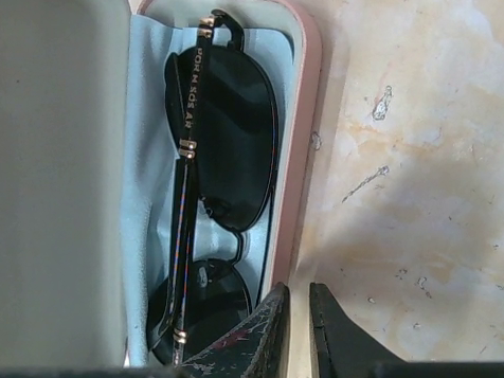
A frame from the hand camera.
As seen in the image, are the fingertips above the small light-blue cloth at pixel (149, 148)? No.
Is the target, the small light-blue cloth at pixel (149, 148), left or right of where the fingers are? That's left.
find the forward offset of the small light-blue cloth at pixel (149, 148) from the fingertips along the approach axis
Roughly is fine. The small light-blue cloth at pixel (149, 148): 5 centimetres.
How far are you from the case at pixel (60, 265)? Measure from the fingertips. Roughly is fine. About 9 centimetres.
